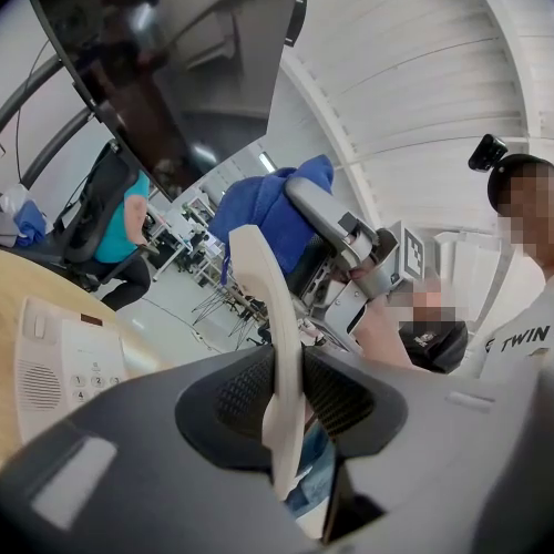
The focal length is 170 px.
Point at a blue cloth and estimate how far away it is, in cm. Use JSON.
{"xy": [257, 201], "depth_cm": 15.1}
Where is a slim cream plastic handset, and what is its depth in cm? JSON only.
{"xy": [257, 273], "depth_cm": 11.9}
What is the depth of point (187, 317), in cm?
217.8
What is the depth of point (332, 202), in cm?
15.0
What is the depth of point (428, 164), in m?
1.243
